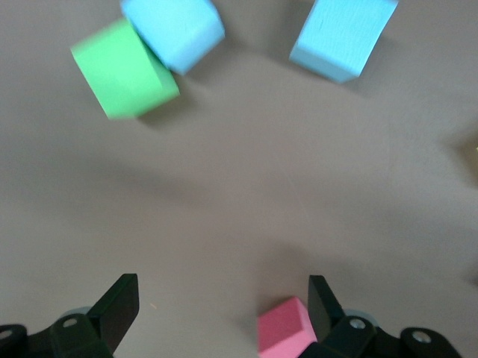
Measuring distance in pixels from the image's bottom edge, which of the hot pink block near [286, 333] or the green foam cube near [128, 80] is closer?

the hot pink block

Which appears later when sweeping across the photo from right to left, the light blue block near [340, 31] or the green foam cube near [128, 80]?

the green foam cube

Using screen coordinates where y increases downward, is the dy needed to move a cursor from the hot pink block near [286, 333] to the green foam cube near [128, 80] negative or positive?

negative

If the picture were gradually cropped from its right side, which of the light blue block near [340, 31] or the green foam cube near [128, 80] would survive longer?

the green foam cube

